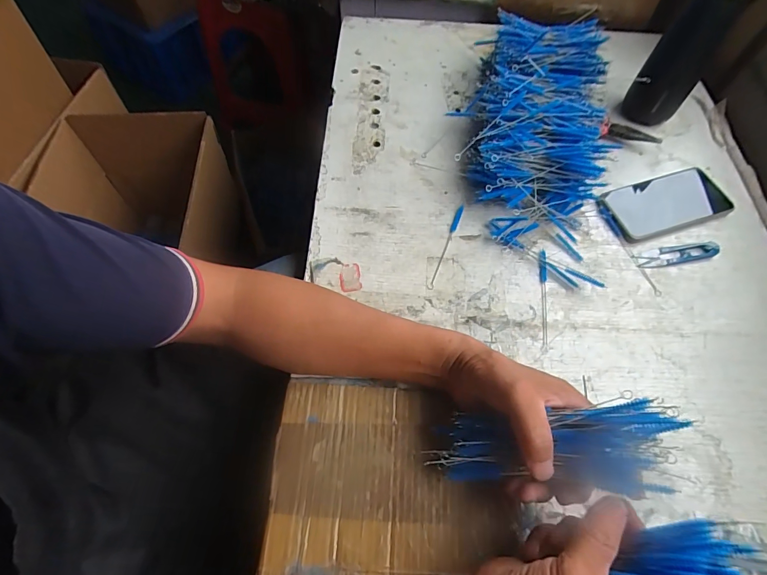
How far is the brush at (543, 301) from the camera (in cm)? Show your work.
Edges: (543, 249), (543, 348)
Real size parallel to the image plane ≈ 11.1 cm
Apparent size = 348 - 249 = 99 px
Focal length ≈ 400 px
Depth = focal length × real size / apparent size = 400 × 11.1 / 99 = 44.8 cm
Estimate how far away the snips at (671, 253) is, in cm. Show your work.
Edges: (634, 260), (720, 249)
Real size parallel to the image plane ≈ 10.4 cm
Apparent size = √((720 - 634)² + (260 - 249)²) = 87 px
Depth = focal length × real size / apparent size = 400 × 10.4 / 87 = 47.8 cm
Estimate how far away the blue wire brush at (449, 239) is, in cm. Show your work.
Edges: (462, 204), (430, 289)
Real size parallel to the image plane ≈ 10.8 cm
Apparent size = √((462 - 430)² + (289 - 204)²) = 91 px
Depth = focal length × real size / apparent size = 400 × 10.8 / 91 = 47.5 cm
